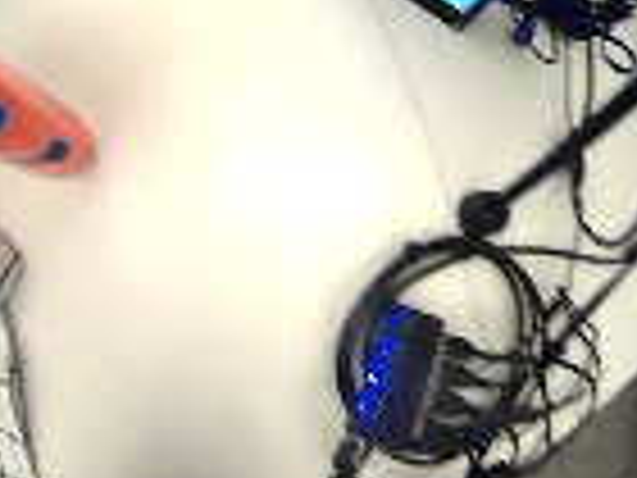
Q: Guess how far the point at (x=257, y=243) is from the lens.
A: That's 21.4 cm.
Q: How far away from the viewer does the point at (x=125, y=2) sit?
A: Its depth is about 20.2 cm.
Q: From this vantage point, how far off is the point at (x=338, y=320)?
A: The point at (x=338, y=320) sits about 22.0 cm away.
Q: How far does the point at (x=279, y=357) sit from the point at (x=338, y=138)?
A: 14.8 cm
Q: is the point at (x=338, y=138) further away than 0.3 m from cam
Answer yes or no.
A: no
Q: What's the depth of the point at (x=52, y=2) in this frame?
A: I'd say 19.2 cm.
